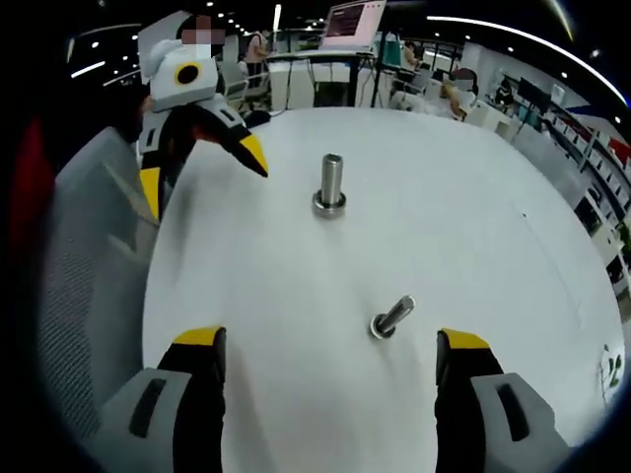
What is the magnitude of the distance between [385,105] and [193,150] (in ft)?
7.472

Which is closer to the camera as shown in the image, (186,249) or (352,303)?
(352,303)

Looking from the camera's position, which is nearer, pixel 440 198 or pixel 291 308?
pixel 291 308

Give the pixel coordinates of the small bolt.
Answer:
(392, 317)

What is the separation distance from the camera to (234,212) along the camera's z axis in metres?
0.229

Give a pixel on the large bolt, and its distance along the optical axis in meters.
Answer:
(329, 184), 0.198 meters

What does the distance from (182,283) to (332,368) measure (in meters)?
0.157

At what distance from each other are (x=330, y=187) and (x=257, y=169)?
7.6 centimetres

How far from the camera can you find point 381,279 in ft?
0.596

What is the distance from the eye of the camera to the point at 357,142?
0.350 meters

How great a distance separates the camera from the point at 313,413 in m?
0.112

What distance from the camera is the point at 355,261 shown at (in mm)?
193

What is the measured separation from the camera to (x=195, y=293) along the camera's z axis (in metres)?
0.165

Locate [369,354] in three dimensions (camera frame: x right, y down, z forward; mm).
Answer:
(36, 86, 141)

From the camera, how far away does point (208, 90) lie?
0.160 m

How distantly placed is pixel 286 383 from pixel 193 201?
24.6 centimetres

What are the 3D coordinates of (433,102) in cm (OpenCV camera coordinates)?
(112.3, -140.3, 155.4)

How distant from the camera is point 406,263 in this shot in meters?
0.193

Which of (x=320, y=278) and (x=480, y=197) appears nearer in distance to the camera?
(x=320, y=278)
